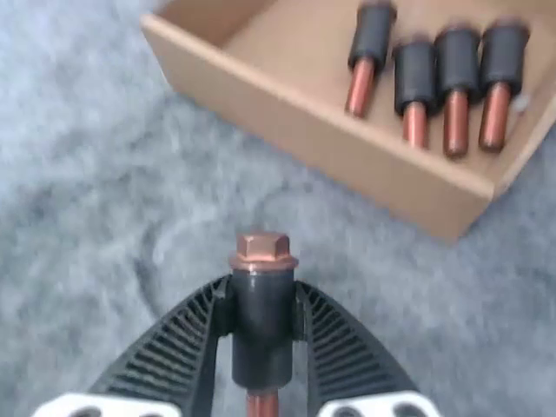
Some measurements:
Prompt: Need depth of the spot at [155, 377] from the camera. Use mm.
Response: Maybe 83 mm.

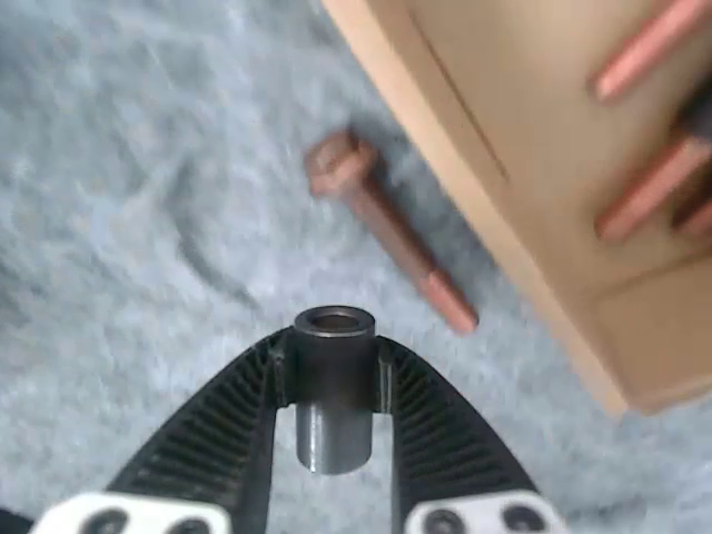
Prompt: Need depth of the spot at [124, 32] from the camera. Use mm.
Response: Maybe 125 mm.

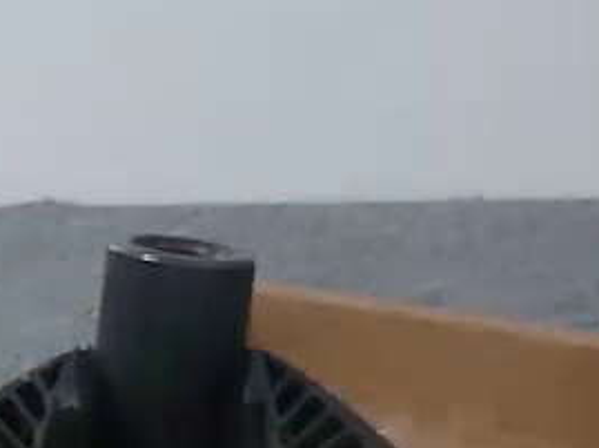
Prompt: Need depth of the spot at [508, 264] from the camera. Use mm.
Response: Maybe 408 mm.

